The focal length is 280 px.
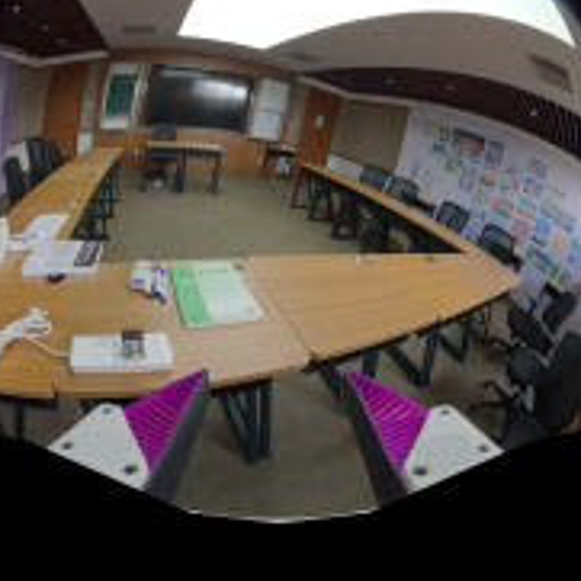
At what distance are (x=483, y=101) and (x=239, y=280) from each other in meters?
4.33

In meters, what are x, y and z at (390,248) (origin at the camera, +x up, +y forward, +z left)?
(0.554, 3.664, -1.370)

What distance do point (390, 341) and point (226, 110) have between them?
19.553ft

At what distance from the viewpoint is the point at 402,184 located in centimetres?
364.8

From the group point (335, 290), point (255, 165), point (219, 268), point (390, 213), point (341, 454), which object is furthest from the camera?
point (255, 165)

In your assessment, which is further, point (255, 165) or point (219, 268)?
point (255, 165)

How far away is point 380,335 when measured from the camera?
31.05 inches

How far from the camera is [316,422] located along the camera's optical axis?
1325 millimetres

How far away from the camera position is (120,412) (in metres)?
0.09

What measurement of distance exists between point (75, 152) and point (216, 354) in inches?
238.13

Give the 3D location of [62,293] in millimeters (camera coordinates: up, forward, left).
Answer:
(-24, 576, 619)

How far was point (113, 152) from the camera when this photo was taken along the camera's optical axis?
239.4 cm

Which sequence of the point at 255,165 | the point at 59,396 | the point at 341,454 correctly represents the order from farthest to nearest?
the point at 255,165
the point at 341,454
the point at 59,396

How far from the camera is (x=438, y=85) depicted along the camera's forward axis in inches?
114.52

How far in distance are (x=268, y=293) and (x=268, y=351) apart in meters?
0.24

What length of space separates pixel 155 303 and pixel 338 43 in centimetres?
398.4

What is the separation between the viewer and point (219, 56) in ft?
13.50

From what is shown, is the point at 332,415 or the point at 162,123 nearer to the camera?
the point at 332,415

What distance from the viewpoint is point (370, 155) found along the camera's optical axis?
18.957 ft

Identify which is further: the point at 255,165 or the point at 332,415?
the point at 255,165

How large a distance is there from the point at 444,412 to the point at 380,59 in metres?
4.43

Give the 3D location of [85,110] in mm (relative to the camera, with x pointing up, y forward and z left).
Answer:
(3452, 3464, 4047)

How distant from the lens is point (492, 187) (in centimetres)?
341.3
